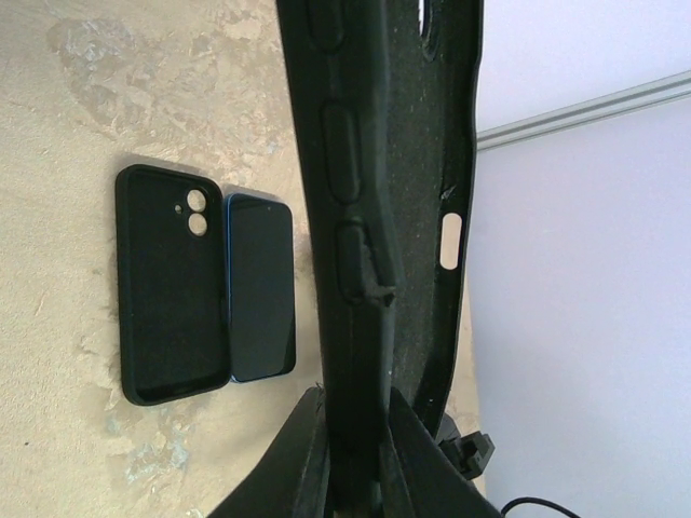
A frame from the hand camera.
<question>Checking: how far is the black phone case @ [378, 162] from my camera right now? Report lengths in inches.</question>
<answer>Looks like 2 in.</answer>
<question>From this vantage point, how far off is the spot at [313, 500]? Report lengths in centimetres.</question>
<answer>It's 7 cm away.</answer>
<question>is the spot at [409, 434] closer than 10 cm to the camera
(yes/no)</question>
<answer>yes</answer>
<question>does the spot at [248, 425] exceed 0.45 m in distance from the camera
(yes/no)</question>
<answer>no</answer>
